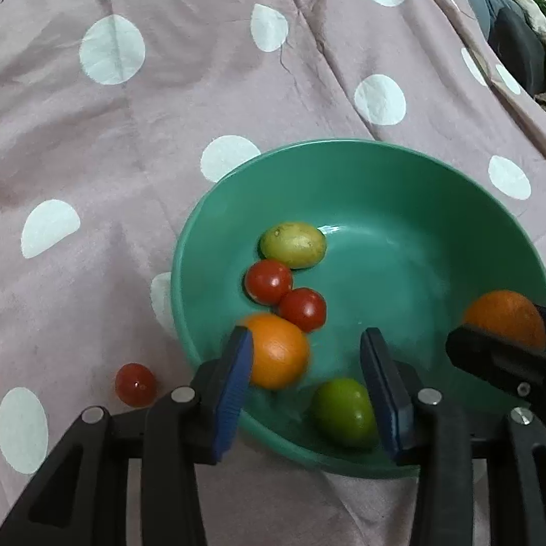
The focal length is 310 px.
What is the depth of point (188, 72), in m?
0.28
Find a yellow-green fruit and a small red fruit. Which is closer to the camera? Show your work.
Yellow-green fruit: at (297, 244), depth ~ 21.5 cm
Small red fruit: at (134, 383), depth ~ 15.1 cm
Compare the depths: 15.1 < 21.5
Closer: small red fruit
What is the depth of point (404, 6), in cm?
31.8
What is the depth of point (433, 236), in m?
0.24
